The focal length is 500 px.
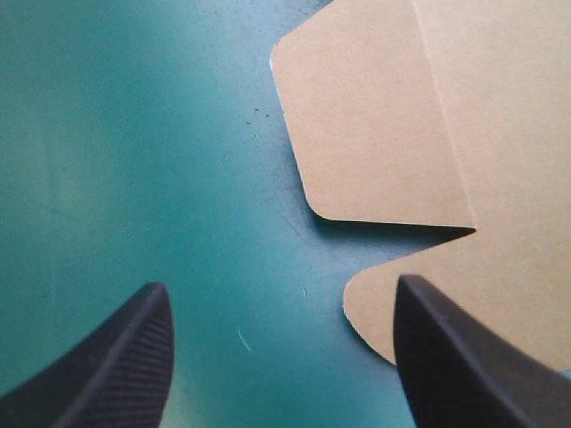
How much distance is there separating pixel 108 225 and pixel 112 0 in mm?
206

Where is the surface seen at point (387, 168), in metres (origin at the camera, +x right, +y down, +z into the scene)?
(0.065, -0.029, 0.317)

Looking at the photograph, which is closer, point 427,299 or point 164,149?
point 427,299

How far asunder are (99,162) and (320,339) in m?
0.219

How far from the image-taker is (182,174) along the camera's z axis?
0.385 meters

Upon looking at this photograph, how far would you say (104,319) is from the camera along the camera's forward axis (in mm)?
361

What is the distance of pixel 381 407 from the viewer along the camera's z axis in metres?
0.329

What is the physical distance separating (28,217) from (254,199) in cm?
17.8

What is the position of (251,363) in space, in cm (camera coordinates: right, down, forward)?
(-2.3, 10.1, 34.4)

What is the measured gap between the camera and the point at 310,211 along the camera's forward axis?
366 millimetres

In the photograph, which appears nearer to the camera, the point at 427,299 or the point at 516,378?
the point at 516,378

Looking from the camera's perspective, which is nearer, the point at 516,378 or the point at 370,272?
the point at 516,378

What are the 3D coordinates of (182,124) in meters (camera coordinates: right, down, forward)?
(-0.083, -0.072, 0.396)

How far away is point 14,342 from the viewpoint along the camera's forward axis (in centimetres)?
36.3

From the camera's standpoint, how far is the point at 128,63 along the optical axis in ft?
1.364

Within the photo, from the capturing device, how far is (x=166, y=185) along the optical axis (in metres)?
0.384

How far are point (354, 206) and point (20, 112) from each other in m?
0.293

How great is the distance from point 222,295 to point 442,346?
27.8 cm

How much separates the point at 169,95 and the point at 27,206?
0.464 feet

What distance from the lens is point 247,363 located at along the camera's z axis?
34.4 centimetres

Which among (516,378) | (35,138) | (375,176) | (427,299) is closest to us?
(516,378)

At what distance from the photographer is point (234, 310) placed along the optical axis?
1.161ft

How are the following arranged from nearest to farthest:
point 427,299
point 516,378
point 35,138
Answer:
point 516,378 < point 427,299 < point 35,138
